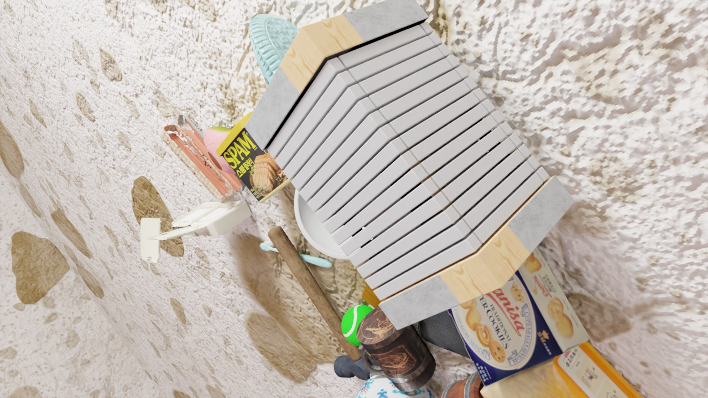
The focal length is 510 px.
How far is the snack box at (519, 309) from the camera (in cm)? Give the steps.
Opposite edges: (464, 345), (564, 293)
Actual size ≈ 12.8 cm
Size in the image = sqrt((564 - 464)^2 + (345 - 293)^2) = 113 px
Depth = focal length * actual size / size in the image = 510 * 12.8 / 113 = 57.8 cm
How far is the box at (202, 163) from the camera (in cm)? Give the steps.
Opposite edges: (168, 124), (232, 198)
Actual size ≈ 17.7 cm
Size in the image = sqrt((232 - 168)^2 + (198 - 124)^2) = 98 px
Depth = focal length * actual size / size in the image = 510 * 17.7 / 98 = 92.1 cm
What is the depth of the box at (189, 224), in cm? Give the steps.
Opposite edges: (140, 241), (251, 215)
Actual size ≈ 20.9 cm
Size in the image = sqrt((251 - 140)^2 + (241 - 215)^2) = 114 px
Depth = focal length * actual size / size in the image = 510 * 20.9 / 114 = 93.5 cm
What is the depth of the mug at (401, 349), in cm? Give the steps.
Opposite edges: (369, 313), (425, 384)
Actual size ≈ 13.7 cm
Size in the image = sqrt((425 - 369)^2 + (384 - 313)^2) = 90 px
Depth = focal length * actual size / size in the image = 510 * 13.7 / 90 = 77.6 cm
